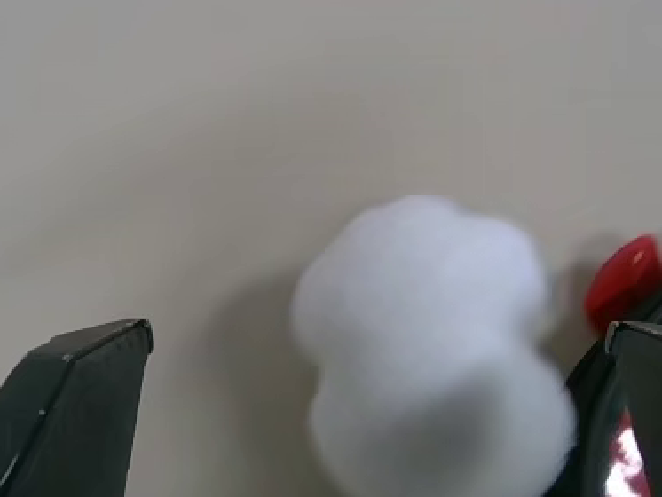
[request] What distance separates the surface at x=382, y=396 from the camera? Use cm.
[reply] Around 13.2 cm.
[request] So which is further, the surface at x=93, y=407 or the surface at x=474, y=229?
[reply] The surface at x=474, y=229.
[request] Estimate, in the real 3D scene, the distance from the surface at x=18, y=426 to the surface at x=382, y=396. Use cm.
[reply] Around 7.8 cm.
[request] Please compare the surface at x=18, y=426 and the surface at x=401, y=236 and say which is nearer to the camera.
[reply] The surface at x=18, y=426.
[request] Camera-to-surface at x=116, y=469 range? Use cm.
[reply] Around 8.5 cm.
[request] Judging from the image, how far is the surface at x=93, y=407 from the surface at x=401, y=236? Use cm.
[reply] Around 8.0 cm.
